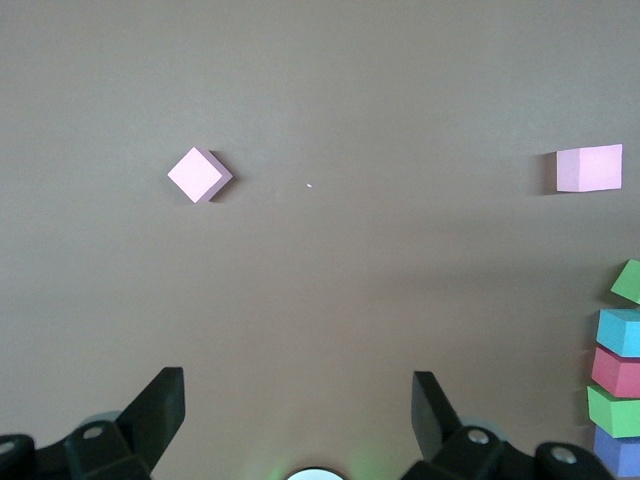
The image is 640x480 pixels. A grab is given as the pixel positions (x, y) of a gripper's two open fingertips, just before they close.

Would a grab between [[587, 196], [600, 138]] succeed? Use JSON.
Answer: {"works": true}

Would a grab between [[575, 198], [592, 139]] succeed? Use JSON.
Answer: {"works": true}

